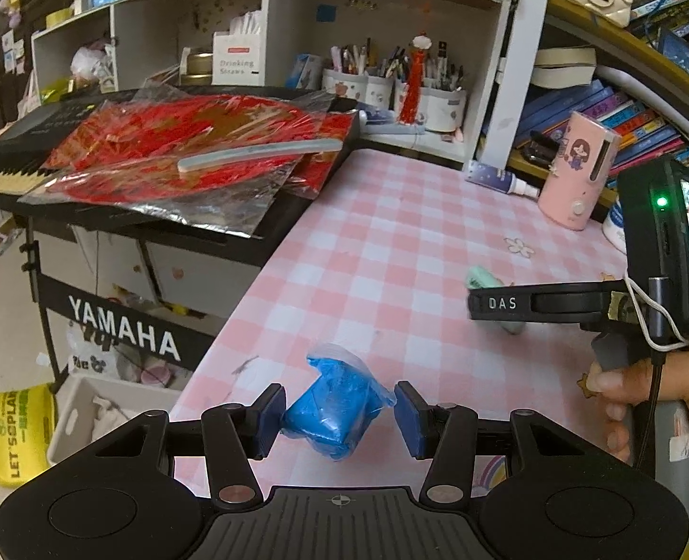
**How far into the scene is point (364, 210), counting from the camera in m?**
~0.397 meters

**What is the depth value of point (252, 195) in m?**
~0.291 meters

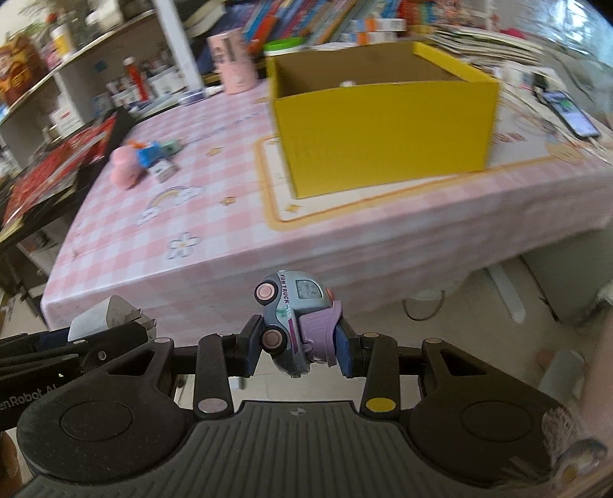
**How far into the scene is point (367, 274), counting from the camera in m?**
~0.338 meters

**What is the depth value of point (195, 19) in m?**
~0.536 meters

